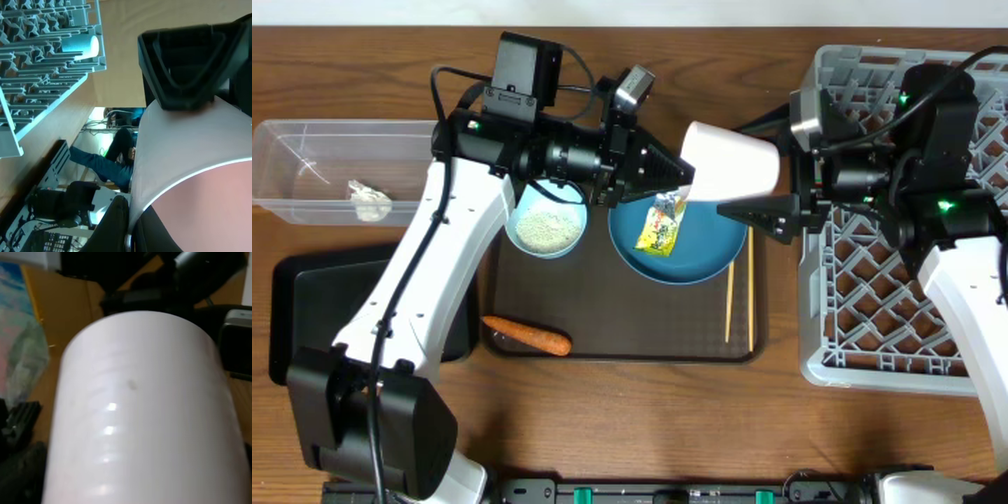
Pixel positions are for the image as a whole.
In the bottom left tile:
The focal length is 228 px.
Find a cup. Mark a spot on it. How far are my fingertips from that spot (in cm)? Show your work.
Where the fingertips would meet: at (134, 460), depth ~ 9.5 cm
Cup: at (144, 413), depth ~ 7.0 cm
Ahead = object depth - fingertip depth = 7.0 - 9.5 = -2.5 cm
Right of the fingertips ~ 0.3 cm
Down from the fingertips ~ -2.4 cm
Distance = sqrt(ahead**2 + right**2 + down**2) = sqrt((-2.5)**2 + 0.3**2 + (-2.4)**2) = 3.5 cm
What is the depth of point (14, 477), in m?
0.069
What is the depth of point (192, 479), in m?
0.061
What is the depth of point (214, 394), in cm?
8.3
